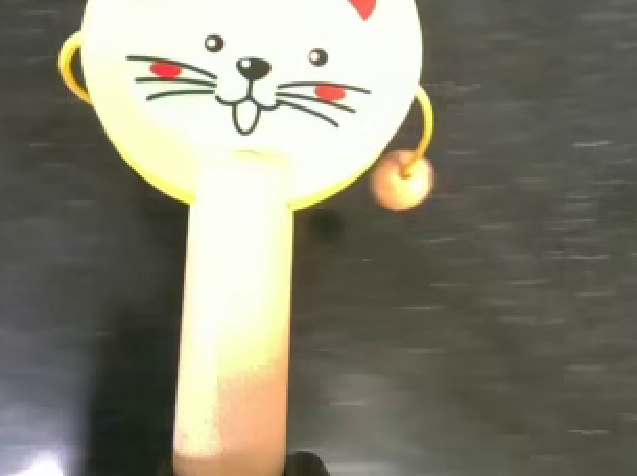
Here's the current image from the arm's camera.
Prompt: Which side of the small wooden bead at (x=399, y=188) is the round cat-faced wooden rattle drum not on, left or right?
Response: right

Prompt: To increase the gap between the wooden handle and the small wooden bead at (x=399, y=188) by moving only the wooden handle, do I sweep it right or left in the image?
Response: left

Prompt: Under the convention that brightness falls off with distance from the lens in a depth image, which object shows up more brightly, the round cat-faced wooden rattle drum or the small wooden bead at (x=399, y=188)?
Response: the round cat-faced wooden rattle drum

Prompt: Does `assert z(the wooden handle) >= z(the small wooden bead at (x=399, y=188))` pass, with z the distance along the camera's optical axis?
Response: no

